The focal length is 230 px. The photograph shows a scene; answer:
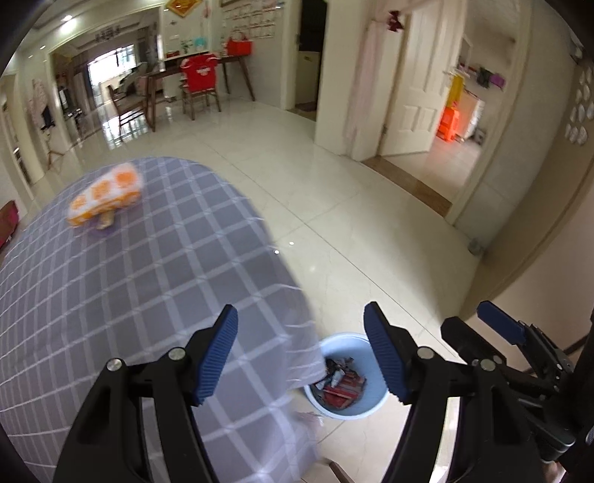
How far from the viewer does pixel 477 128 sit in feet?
8.871

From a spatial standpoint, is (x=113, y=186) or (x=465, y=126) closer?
(x=113, y=186)

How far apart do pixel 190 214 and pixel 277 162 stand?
59.13 inches

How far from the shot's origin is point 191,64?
1.753 metres

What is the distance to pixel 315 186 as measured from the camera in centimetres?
143.9

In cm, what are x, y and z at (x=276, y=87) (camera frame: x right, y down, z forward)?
(-24.9, -185.2, 230.5)

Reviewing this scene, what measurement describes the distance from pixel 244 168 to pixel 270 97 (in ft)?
5.279

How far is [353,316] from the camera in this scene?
2.939 ft

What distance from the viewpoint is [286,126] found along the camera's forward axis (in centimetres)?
209.4

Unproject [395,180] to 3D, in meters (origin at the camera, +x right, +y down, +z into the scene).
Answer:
(0.747, -0.468, 1.589)

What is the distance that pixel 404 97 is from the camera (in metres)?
1.404

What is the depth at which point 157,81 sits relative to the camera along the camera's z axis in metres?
2.990

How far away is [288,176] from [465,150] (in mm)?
2714

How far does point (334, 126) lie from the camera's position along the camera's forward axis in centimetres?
160.5

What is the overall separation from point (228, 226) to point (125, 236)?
0.393 feet

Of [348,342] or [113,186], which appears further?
[348,342]

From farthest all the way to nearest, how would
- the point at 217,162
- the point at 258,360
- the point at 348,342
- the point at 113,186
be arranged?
the point at 217,162 > the point at 348,342 > the point at 113,186 > the point at 258,360

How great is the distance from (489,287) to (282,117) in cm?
243.1

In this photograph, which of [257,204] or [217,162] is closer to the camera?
[257,204]

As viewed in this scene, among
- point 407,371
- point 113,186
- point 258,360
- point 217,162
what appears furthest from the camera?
point 217,162

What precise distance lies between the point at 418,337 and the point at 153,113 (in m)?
3.129

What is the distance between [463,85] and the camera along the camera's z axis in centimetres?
211.7

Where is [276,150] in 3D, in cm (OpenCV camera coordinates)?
(-16.8, -73.4, 174.8)
